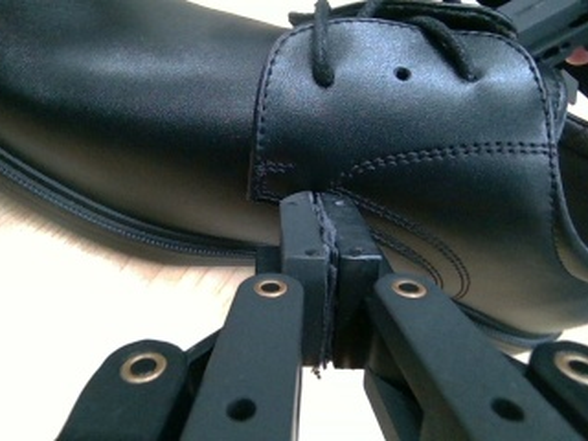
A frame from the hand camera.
Query: how far is the spot at pixel <513, 48> from the spot at pixel <384, 85> in real life
No need to be exact. Write numbers in words.
Result: Thirty-two millimetres.
Query: i need the depth for the spot at pixel <425, 83>
No need to be exact. Write numbers in words.
Result: One hundred fourteen millimetres.
Query: camera to the spot at pixel <513, 48> distance pls
No need to be exact. Write numbers in words.
Result: One hundred three millimetres.
